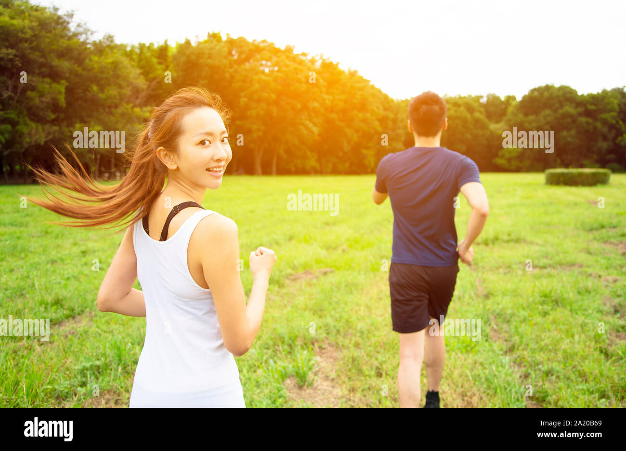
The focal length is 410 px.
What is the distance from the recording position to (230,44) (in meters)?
41.6

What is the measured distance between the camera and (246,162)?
49.6m

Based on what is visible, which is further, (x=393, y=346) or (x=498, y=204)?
(x=498, y=204)

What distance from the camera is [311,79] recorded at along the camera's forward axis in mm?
9680

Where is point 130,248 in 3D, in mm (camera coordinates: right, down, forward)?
(-716, 90, 1611)

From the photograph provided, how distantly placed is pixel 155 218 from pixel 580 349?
179 inches

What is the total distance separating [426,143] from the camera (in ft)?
9.78

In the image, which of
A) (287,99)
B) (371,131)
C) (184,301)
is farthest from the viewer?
(371,131)

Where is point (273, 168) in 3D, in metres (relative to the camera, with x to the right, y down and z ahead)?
(-4.41, -6.33, 45.66)

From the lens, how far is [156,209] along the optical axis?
5.00ft

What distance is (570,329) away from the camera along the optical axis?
480 cm

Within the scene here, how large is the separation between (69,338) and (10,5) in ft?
85.6

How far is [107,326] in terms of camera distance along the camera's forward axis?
4766mm

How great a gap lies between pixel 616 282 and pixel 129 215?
24.7 feet

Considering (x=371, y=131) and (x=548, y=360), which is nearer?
(x=548, y=360)

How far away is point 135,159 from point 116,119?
30.6 m

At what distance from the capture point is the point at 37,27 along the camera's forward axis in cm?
2241

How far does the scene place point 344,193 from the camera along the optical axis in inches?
891

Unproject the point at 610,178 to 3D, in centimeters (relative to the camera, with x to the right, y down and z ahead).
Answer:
(2503, -399, 3456)

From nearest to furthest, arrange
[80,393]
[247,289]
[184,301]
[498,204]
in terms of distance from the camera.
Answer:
[184,301], [80,393], [247,289], [498,204]

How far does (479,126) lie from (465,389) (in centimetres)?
6908

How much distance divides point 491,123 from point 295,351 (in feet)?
253

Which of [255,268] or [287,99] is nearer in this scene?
[255,268]
